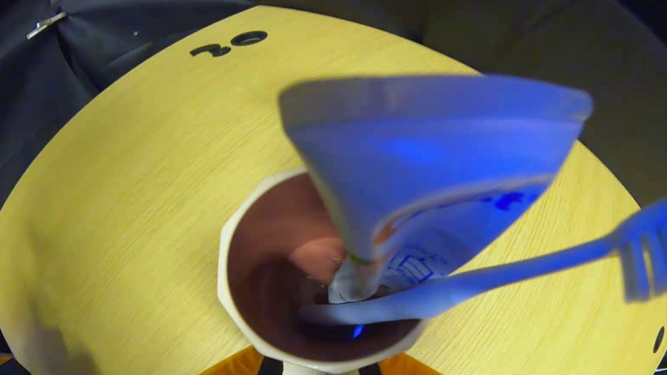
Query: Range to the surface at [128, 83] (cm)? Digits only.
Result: 33
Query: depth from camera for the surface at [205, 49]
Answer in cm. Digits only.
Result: 35
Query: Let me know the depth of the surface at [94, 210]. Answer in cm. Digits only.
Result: 21
